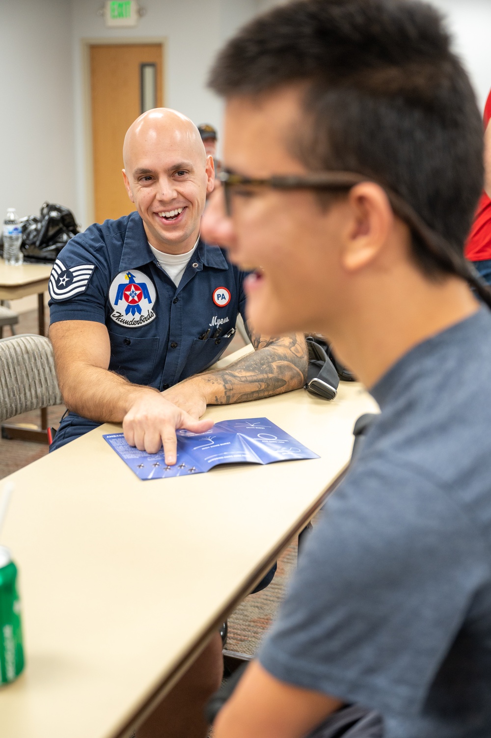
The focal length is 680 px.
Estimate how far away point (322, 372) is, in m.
1.679
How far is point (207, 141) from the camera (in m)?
4.770
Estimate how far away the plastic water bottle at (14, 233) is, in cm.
360.4
